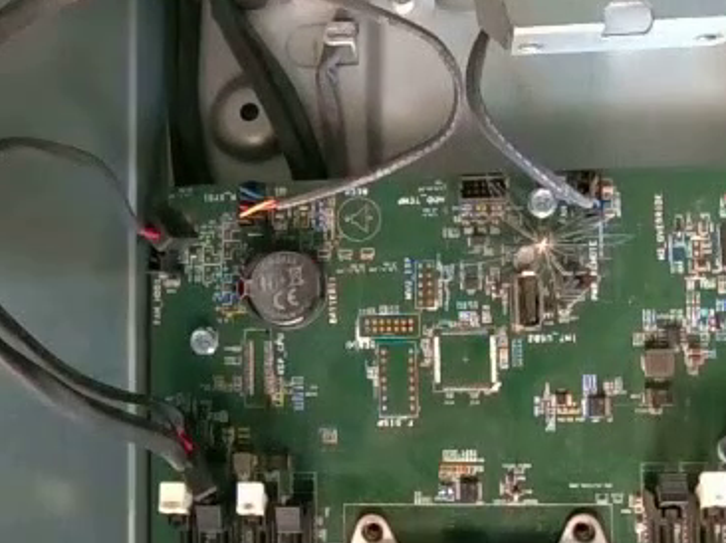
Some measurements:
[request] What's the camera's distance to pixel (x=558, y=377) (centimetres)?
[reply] Around 21.0 cm.
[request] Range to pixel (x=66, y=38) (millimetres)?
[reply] That's 186 mm.
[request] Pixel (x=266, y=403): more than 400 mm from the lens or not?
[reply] no
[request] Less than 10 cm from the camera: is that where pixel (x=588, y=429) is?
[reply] no
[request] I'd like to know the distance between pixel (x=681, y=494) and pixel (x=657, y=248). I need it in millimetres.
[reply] It comes to 64 mm.
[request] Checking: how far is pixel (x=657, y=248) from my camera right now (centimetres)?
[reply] The camera is 20.9 cm from pixel (x=657, y=248).
